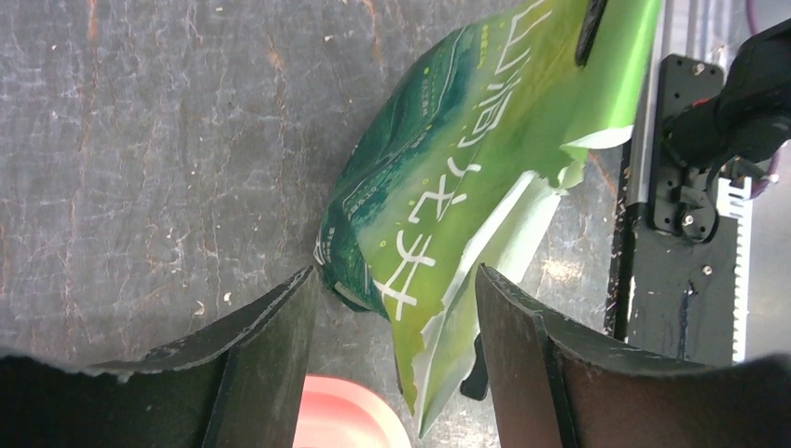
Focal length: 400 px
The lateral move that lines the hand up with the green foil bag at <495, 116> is 4.8cm right.
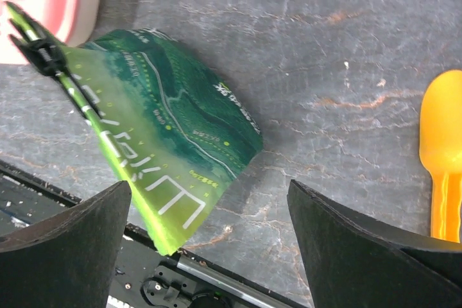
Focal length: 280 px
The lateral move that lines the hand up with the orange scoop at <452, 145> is 27.2cm right.
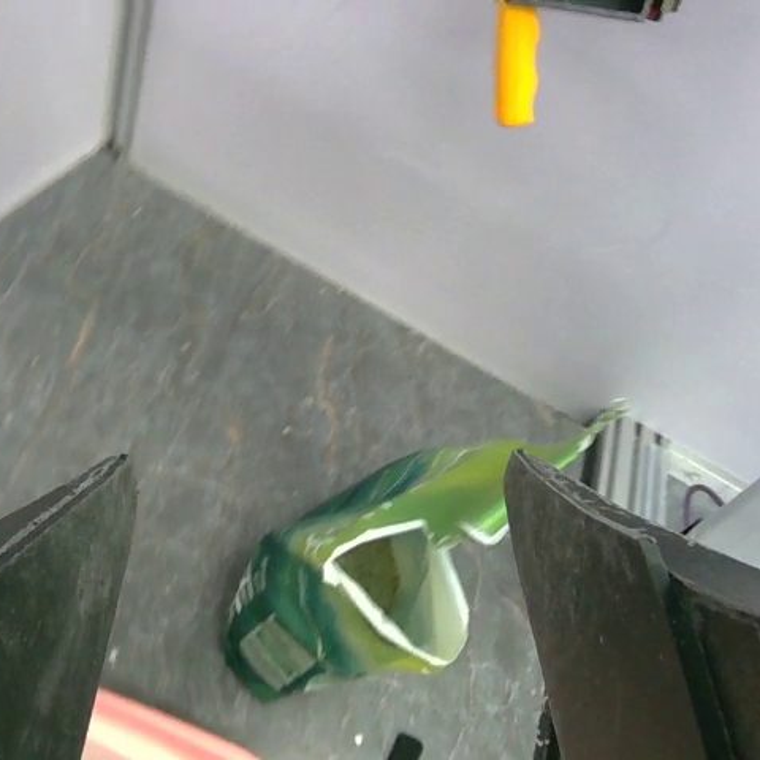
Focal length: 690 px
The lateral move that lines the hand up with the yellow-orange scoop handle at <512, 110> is 11.7cm right.
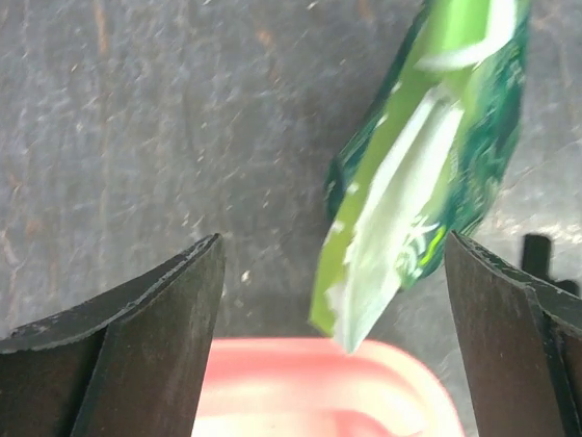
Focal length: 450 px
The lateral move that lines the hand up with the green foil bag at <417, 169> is 3.3cm right.
